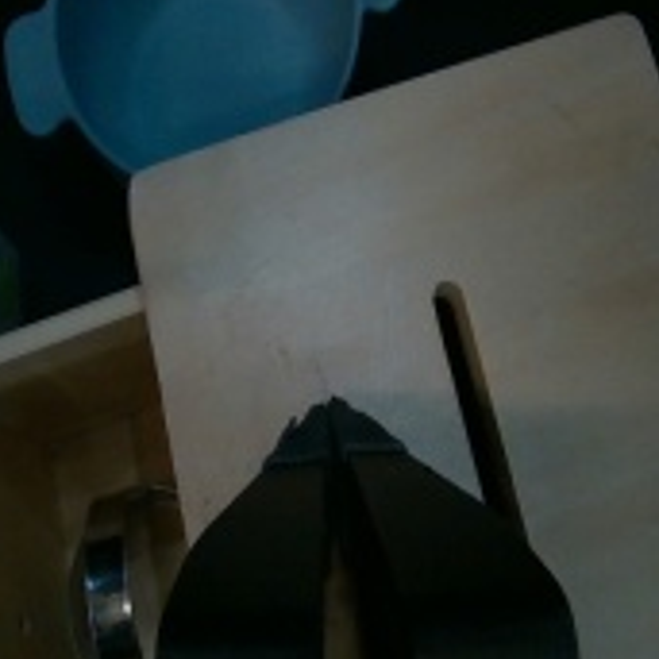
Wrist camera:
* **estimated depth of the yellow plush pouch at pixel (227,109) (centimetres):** not found
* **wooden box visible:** yes
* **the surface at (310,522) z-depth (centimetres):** 9.3
